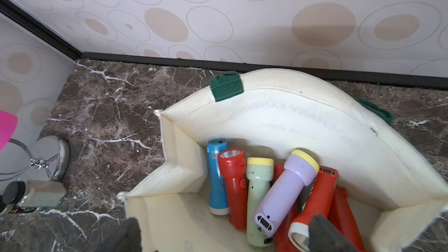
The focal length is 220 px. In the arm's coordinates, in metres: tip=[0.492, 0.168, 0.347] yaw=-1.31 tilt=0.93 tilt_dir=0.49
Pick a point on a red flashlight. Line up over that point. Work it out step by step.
Red flashlight: at (232, 159)
Going straight down, the gripper lands at: (272, 219)
Offset right in the picture ≈ -0.055 m
Offset up in the picture ≈ 0.077 m
Picture right, in the arm's axes = (cos(yaw), sin(yaw)) = (cos(-1.31), sin(-1.31)) = (0.258, -0.966)
Picture up, in the arm's axes = (-sin(yaw), cos(yaw)) = (0.966, 0.258)
Move = offset right * picture right + offset up * picture up = -0.055 * (0.258, -0.966) + 0.077 * (0.966, 0.258) = (0.060, 0.073) m
Target = tip + move = (0.492, 0.168) + (0.060, 0.073) = (0.552, 0.241) m
Distance to move = sqrt(0.060^2 + 0.073^2) = 0.094 m
Lined up before the move (within 0.02 m)? 0.094 >= 0.02, so no
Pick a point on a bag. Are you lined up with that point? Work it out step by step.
Bag: at (290, 111)
Going straight down, the gripper lands at: (272, 219)
Offset right in the picture ≈ 0.038 m
Offset up in the picture ≈ 0.117 m
Picture right, in the arm's axes = (cos(yaw), sin(yaw)) = (cos(-1.31), sin(-1.31)) = (0.258, -0.966)
Picture up, in the arm's axes = (-sin(yaw), cos(yaw)) = (0.966, 0.258)
Move = offset right * picture right + offset up * picture up = 0.038 * (0.258, -0.966) + 0.117 * (0.966, 0.258) = (0.123, -0.007) m
Target = tip + move = (0.492, 0.168) + (0.123, -0.007) = (0.615, 0.161) m
Distance to move = sqrt(0.123^2 + (-0.007)^2) = 0.123 m
Lined up (within 0.02 m)? 0.123 >= 0.02, so no
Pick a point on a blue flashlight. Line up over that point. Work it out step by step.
Blue flashlight: at (217, 146)
Going straight down, the gripper lands at: (272, 219)
Offset right in the picture ≈ -0.087 m
Offset up in the picture ≈ 0.105 m
Picture right, in the arm's axes = (cos(yaw), sin(yaw)) = (cos(-1.31), sin(-1.31)) = (0.258, -0.966)
Picture up, in the arm's axes = (-sin(yaw), cos(yaw)) = (0.966, 0.258)
Move = offset right * picture right + offset up * picture up = -0.087 * (0.258, -0.966) + 0.105 * (0.966, 0.258) = (0.079, 0.111) m
Target = tip + move = (0.492, 0.168) + (0.079, 0.111) = (0.571, 0.279) m
Distance to move = sqrt(0.079^2 + 0.111^2) = 0.136 m
Lined up before the move (within 0.02 m)? 0.136 >= 0.02, so no
